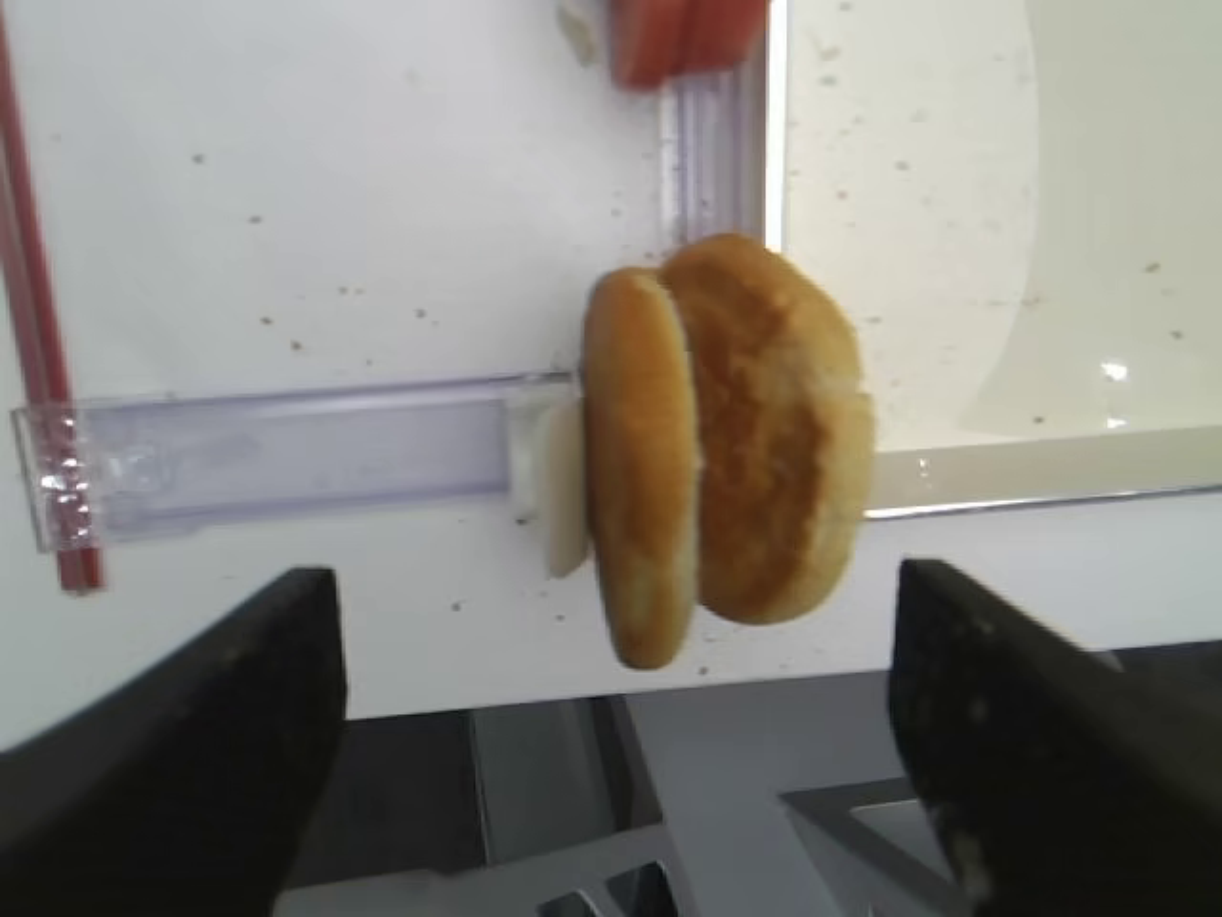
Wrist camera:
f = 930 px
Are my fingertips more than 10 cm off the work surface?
Yes.

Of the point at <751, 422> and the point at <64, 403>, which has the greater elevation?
It's the point at <751, 422>.

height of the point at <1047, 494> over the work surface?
It's 2.3 cm up.

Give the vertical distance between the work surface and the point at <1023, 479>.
Its height is 1.7 cm.

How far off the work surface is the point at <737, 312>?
It's 5.6 cm up.

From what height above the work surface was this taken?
It's 24.7 cm up.

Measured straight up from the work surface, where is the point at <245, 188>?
Its height is 0.0 cm.

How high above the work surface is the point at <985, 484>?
It's 1.7 cm up.

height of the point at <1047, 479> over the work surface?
It's 1.7 cm up.

